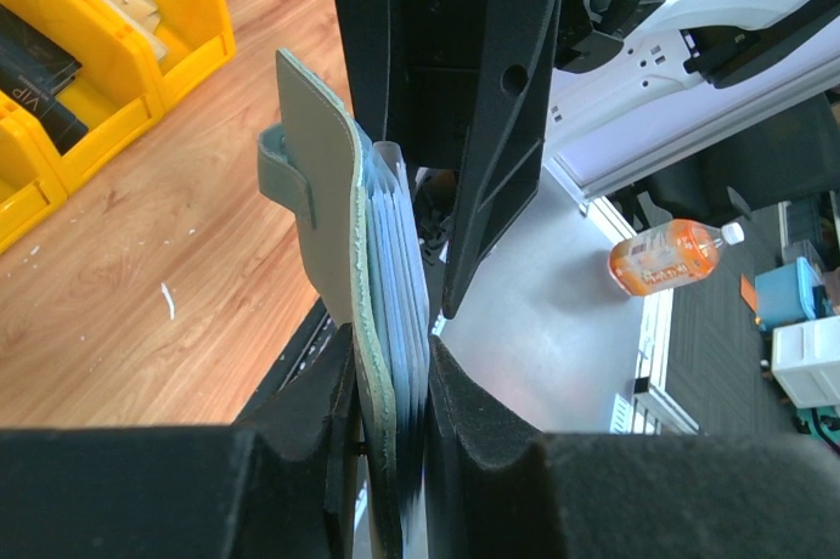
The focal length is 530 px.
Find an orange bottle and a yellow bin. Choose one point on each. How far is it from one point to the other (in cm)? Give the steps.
Orange bottle: at (670, 255), depth ≈ 84.7 cm
Yellow bin: at (4, 182), depth ≈ 40.5 cm
Offset across the image ≈ 75.0 cm
Depth offset = 84.7 - 40.5 = 44.2 cm
Total distance = √(offset across the image² + depth offset²) = √(75.0² + 44.2²) = 87.1 cm
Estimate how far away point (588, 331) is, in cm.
83.4
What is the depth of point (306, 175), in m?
0.146
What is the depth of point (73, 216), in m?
0.433
